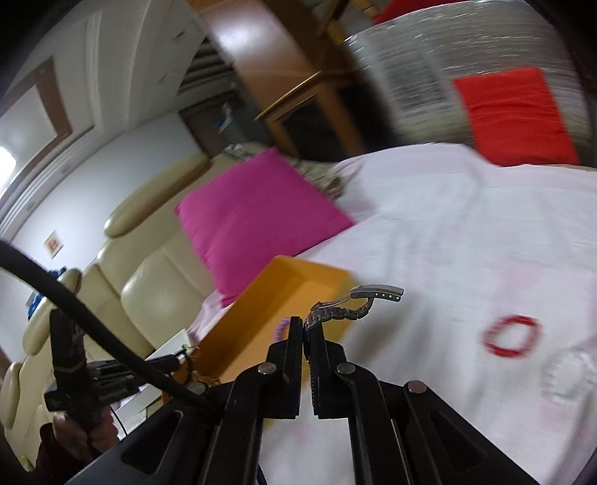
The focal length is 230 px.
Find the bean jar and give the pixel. bean jar not visible
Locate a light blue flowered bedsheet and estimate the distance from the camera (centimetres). not in this picture
